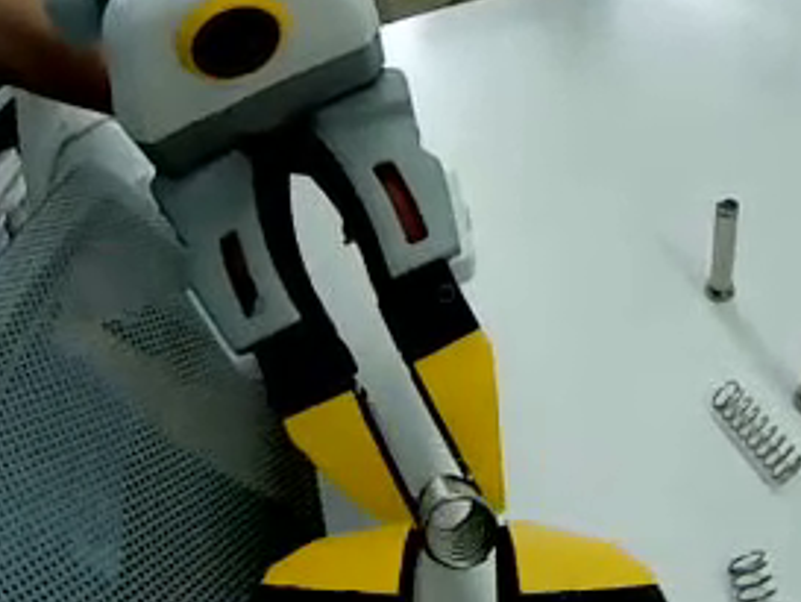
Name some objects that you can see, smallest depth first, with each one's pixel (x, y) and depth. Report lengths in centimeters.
- metal pin: [459, 530]; 12.1 cm
- metal pin: [720, 280]; 30.3 cm

